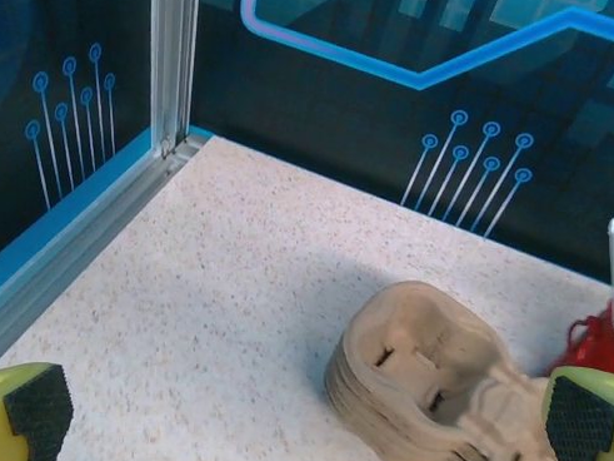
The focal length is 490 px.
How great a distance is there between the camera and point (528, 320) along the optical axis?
51.3cm

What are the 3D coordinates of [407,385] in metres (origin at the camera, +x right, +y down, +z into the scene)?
(0.073, 0.113, 0.362)

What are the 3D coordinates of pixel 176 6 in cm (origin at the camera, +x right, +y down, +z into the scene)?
(-14.6, -25.0, 53.0)

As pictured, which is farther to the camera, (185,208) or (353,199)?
(353,199)

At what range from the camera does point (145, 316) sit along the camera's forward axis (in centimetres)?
41.7

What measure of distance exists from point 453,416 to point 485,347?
0.058 metres

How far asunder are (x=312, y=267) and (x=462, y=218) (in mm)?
226

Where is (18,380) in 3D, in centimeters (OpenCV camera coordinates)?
(-4.8, 2.5, 8.1)

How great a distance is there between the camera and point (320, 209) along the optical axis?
22.26 inches

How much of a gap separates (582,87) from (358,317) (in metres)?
0.340

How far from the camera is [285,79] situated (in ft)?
1.869

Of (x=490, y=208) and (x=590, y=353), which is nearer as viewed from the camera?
(x=590, y=353)

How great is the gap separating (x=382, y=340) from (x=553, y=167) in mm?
314

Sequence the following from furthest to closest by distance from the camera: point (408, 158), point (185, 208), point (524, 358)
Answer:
1. point (408, 158)
2. point (185, 208)
3. point (524, 358)

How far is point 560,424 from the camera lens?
0.090 m

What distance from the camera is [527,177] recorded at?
55.3cm

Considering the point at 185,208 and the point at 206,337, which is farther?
the point at 185,208

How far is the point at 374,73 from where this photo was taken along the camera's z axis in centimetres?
53.2

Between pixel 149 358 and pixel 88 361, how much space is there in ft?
0.151

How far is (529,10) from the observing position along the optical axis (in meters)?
0.452

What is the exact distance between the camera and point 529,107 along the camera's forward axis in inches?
19.88

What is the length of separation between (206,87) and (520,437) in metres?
0.503

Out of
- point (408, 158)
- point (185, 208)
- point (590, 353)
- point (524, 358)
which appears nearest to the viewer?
point (590, 353)
